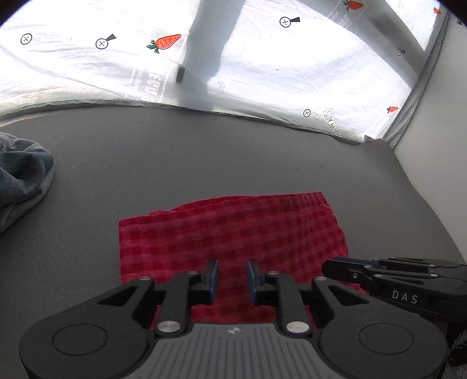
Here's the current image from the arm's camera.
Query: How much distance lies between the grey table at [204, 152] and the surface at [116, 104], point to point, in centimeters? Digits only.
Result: 26.5
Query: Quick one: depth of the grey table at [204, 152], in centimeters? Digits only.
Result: 37.5
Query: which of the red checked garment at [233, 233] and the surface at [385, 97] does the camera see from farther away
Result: surface at [385, 97]
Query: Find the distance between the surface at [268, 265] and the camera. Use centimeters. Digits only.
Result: 18.4
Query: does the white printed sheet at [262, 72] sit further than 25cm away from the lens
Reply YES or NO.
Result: YES
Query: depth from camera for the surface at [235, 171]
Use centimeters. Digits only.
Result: 36.4
